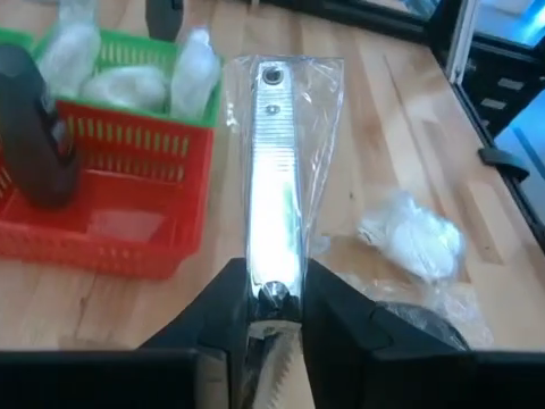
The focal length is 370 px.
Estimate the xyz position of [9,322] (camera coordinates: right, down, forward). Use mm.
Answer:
(-154, 69, 201)

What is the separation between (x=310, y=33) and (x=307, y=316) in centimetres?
55.7

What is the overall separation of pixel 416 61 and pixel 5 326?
0.626 metres

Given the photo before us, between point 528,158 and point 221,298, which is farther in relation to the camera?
point 528,158

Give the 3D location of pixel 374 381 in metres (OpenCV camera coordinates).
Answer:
(0.015, 0.027, 0.056)

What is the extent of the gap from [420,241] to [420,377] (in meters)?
0.269

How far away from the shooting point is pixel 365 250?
12.41 inches

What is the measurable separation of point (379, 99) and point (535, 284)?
27.0cm

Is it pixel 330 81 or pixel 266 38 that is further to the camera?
pixel 266 38

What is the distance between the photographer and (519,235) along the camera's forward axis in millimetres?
386

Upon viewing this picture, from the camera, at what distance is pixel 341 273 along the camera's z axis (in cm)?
29.3

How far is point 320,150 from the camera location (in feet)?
0.365

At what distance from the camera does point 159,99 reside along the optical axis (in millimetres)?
308

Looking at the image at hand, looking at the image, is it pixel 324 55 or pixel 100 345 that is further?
pixel 324 55

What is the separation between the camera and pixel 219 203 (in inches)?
11.96

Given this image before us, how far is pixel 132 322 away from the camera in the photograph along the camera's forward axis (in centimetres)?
22.3

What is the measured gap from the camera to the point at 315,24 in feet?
1.931

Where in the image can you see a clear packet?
(274, 193)
